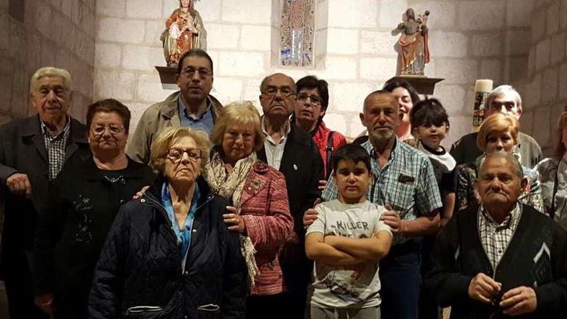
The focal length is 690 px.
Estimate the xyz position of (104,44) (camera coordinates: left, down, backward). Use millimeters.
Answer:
(1790, -1155, -6916)

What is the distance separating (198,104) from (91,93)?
383 cm

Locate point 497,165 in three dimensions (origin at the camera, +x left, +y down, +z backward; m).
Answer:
(-0.77, 0.02, -2.52)

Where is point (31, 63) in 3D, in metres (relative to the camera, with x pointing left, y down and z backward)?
(1.82, -0.70, -4.97)

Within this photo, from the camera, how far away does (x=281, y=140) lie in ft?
10.3

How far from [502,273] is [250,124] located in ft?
3.62

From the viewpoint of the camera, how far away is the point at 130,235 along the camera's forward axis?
2357 millimetres

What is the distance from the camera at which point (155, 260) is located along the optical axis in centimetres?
232

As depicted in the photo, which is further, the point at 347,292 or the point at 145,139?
the point at 145,139

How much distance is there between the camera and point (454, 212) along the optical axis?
324cm

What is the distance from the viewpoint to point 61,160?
3.15 meters

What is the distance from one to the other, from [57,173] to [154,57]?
161 inches

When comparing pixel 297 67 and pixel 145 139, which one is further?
pixel 297 67

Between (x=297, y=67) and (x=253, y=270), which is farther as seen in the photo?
(x=297, y=67)

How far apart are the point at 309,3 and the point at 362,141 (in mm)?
4487

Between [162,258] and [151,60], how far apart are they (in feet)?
16.0

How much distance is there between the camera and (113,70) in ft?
22.7

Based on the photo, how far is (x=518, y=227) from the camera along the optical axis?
2507 mm

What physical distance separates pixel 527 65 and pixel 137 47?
12.7 ft

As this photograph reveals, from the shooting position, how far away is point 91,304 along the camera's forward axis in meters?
2.33

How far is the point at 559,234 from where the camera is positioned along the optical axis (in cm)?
250

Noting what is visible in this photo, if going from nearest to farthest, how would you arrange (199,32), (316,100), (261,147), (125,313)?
(125,313), (261,147), (316,100), (199,32)

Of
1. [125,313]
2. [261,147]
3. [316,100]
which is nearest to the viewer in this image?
[125,313]
